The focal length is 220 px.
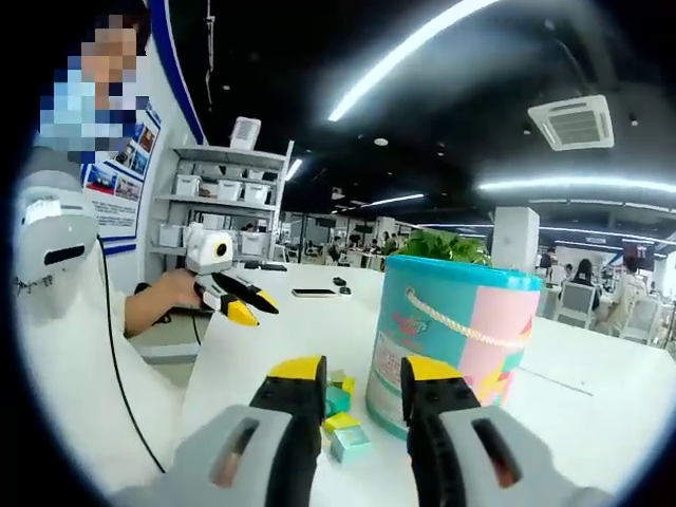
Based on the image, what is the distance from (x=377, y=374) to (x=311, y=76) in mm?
2854

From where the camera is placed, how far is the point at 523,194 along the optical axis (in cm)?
384.9

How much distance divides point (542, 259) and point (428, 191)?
11.943ft

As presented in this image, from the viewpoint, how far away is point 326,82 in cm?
201.5

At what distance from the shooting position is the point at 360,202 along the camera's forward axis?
20.990 ft

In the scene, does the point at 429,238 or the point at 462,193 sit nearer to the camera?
the point at 429,238

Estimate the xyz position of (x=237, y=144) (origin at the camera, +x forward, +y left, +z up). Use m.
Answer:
(1.997, 1.335, 1.279)

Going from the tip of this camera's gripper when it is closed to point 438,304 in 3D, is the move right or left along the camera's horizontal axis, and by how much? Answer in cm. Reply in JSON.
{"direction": "right", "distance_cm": 6.0}

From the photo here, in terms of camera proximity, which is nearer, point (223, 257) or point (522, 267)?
point (223, 257)

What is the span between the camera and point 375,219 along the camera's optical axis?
648.4 centimetres

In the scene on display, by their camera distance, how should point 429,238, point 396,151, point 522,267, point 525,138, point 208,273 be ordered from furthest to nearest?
point 522,267 → point 396,151 → point 525,138 → point 429,238 → point 208,273

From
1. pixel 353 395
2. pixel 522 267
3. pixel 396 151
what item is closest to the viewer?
pixel 353 395

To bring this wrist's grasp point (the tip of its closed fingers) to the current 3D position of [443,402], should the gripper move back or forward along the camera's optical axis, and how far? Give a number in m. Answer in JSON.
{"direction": "back", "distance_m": 0.060}

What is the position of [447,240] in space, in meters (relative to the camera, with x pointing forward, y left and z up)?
(0.652, -0.288, 0.054)

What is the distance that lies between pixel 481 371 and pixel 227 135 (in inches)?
187.14

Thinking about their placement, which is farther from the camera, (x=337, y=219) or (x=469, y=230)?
(x=337, y=219)

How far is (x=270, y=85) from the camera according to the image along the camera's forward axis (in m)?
2.032

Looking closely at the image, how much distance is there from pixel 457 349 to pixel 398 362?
0.064 m

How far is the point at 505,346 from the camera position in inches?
6.09

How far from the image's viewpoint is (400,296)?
21.0 cm

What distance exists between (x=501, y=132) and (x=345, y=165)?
10.791 feet

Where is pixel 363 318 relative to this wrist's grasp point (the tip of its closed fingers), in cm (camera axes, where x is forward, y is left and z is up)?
(51.0, -1.3, -12.5)

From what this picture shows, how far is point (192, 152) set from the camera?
180.2cm

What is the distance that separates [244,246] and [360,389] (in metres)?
2.345

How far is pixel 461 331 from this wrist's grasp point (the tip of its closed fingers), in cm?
8.6

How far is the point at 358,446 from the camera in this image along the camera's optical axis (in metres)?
0.150

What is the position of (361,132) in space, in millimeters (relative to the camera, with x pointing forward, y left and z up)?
(3156, -100, 2009)
